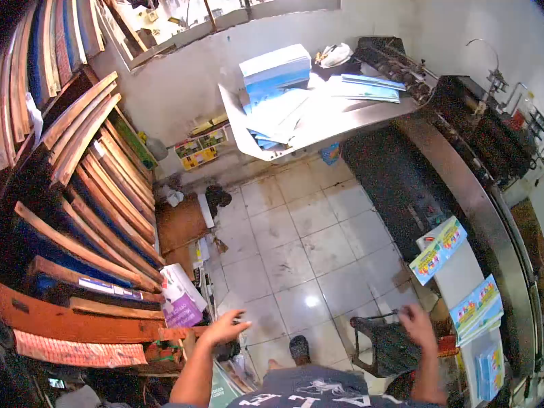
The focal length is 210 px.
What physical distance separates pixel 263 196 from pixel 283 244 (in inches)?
15.93

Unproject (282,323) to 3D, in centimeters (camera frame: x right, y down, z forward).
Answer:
(5.9, 76.6, 118.2)

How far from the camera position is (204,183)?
1.540 metres

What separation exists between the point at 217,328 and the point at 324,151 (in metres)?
1.451

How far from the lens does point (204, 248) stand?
1.440 metres

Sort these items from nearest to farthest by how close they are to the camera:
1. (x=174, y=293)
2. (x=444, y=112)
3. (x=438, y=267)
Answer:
(x=438, y=267) < (x=444, y=112) < (x=174, y=293)

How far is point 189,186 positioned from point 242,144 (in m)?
1.014

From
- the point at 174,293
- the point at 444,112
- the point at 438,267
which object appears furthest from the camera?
the point at 174,293

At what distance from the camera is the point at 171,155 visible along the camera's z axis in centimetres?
131.6

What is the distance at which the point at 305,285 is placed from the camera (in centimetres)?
128.2

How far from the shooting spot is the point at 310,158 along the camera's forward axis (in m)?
1.597

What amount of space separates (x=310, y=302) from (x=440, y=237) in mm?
887

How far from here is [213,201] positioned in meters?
1.627

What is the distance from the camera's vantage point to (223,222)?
161.0 cm

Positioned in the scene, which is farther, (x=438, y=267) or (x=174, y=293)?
(x=174, y=293)

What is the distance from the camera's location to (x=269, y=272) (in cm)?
135.0

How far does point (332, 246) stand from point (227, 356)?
1.020 m

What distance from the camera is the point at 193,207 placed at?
1.542 meters

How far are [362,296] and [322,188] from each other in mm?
833

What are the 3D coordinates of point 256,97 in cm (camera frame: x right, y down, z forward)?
(-7.4, -47.3, 84.9)

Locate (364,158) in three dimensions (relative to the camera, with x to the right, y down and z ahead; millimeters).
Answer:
(673, -333, 1401)

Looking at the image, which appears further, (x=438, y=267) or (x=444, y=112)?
(x=444, y=112)

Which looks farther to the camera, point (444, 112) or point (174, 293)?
point (174, 293)
